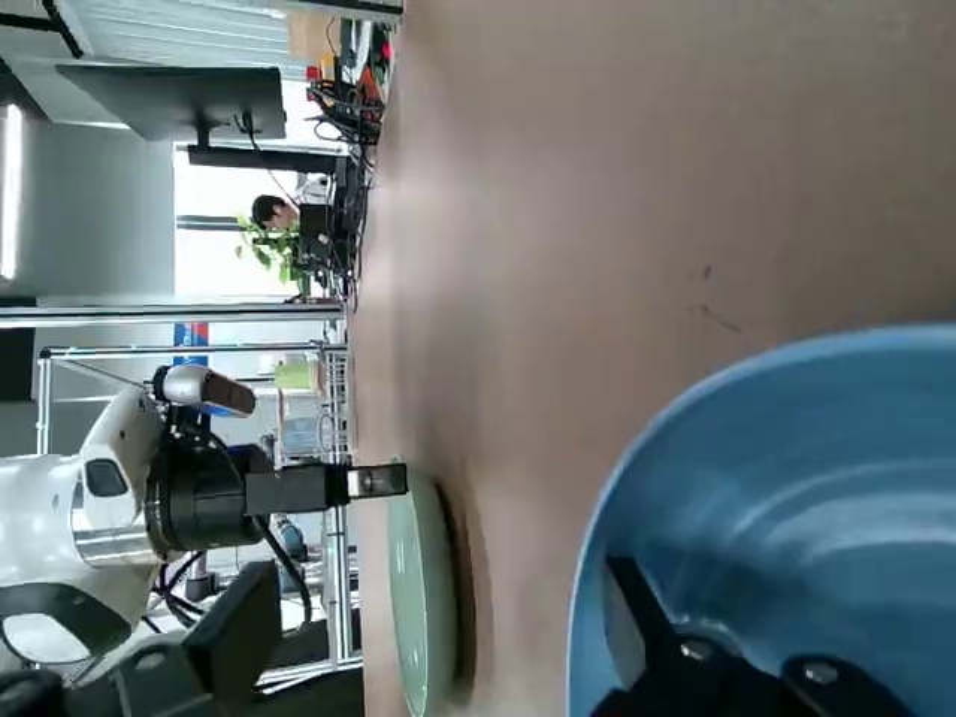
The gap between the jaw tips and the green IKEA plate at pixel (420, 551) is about 25.1 cm.
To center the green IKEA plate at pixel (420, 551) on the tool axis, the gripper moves 3.3 cm to the left and 10.2 cm down.
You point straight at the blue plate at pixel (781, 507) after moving 7.0 cm to the right and 2.9 cm up.
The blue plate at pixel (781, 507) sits 11.7 cm from the camera.
